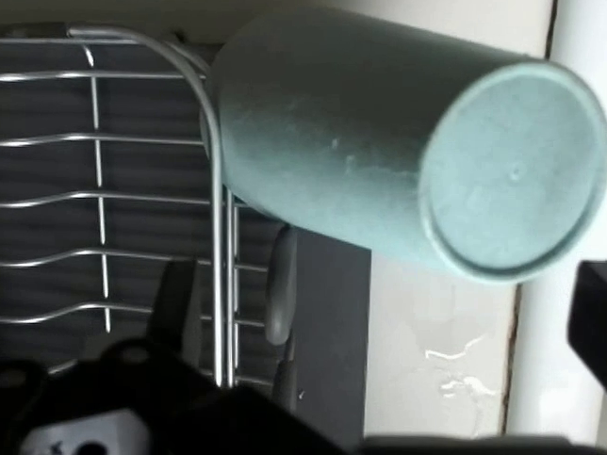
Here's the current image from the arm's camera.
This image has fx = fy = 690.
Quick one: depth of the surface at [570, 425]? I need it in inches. 15in
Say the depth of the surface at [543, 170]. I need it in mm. 175mm
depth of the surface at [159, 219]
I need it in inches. 14in
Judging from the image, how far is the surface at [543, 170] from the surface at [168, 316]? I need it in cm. 10cm
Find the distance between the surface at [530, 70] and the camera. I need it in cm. 16cm
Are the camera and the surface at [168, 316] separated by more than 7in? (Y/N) N
